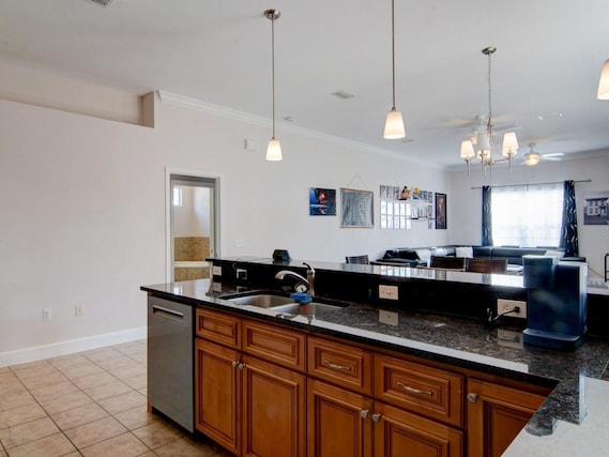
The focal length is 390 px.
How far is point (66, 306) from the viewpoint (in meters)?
4.07

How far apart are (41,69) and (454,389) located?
463 cm

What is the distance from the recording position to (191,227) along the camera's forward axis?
5.10 m

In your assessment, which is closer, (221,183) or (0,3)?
(0,3)

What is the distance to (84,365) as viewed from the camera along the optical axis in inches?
146

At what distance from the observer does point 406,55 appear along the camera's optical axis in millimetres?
3637

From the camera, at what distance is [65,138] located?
4.02 m

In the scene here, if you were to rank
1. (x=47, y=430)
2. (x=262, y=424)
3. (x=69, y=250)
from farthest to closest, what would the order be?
(x=69, y=250), (x=47, y=430), (x=262, y=424)

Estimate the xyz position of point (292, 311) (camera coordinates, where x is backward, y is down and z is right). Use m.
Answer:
(-2.39, 0.51, -0.07)

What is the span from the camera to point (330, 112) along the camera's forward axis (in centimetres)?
546

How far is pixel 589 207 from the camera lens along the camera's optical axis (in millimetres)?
8524

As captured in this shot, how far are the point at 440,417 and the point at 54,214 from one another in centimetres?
408

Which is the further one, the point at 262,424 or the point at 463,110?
the point at 463,110

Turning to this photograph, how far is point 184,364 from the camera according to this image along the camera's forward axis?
2.38m

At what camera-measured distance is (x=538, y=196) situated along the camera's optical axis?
921 centimetres

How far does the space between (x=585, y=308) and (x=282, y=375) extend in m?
1.29

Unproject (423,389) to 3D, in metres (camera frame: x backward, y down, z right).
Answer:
(-1.37, 0.56, 0.41)

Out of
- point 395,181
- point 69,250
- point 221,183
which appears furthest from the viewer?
point 395,181

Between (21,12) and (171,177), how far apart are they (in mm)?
2195

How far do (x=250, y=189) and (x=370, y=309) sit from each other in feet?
12.5

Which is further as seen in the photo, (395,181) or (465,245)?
(465,245)

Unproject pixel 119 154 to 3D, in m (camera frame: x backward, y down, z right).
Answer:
(-4.38, -0.83, -2.08)

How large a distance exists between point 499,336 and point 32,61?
4523mm
